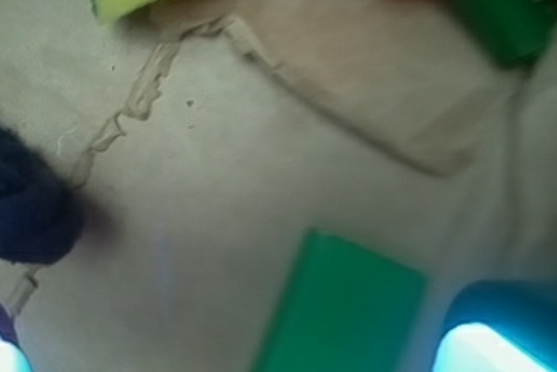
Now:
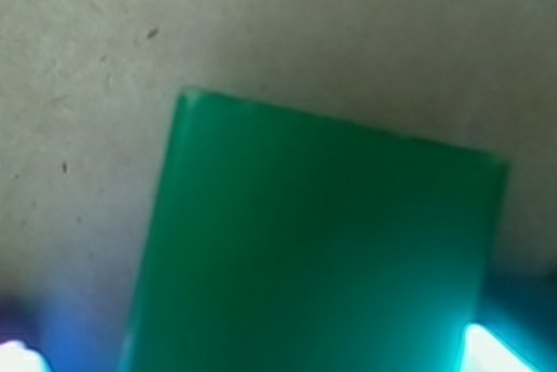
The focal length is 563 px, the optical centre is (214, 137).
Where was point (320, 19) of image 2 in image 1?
[302, 198]
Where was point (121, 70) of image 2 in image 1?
[227, 231]
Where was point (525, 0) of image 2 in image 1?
[385, 177]
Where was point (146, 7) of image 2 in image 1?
[233, 205]
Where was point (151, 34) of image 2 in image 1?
[237, 215]
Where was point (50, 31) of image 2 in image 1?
[196, 220]
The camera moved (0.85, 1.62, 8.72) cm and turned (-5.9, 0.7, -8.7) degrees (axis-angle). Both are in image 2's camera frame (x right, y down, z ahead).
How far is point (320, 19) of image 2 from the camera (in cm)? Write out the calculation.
Match in image 1: (302, 198)
Lens distortion: small
Without the rotation = (302, 198) rotated by (5.9, -0.7, 8.7) degrees = (289, 152)
Disparity in y = 152 - 19 = 133 px
Pixels from centre = 152 - 137 = 15 px
Depth = (focal length × move down - pixels from centre × move ahead) / disparity = (563 × 1.62 - 15 × 8.72) / 133 = (912.06 - 130.8) / 133 = 781.26 / 133 = 5.9 cm
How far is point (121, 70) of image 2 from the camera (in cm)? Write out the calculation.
Match in image 1: (227, 231)
Lens distortion: small
Without the rotation = (227, 231) rotated by (5.9, -0.7, 8.7) degrees = (210, 173)
Disparity in y = 173 - 70 = 103 px
Pixels from centre = 173 - 137 = 36 px
Depth = (focal length × move down - pixels from centre × move ahead) / disparity = (563 × 1.62 - 36 × 8.72) / 103 = (912.06 - 313.92) / 103 = 598.14 / 103 = 5.8 cm
